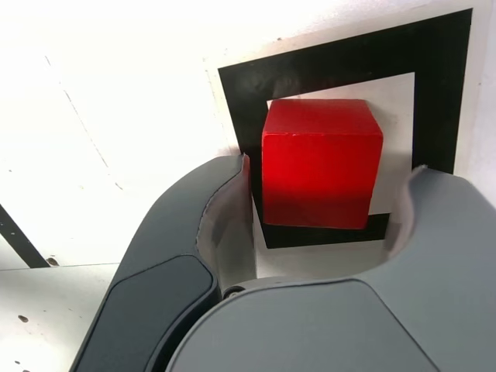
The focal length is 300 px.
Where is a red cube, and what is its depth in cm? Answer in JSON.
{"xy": [322, 143], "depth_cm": 10.4}
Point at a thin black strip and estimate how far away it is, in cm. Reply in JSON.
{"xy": [12, 234], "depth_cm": 21.4}
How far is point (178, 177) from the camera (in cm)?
16.6
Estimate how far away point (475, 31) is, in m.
0.11
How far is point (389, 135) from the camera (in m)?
0.14
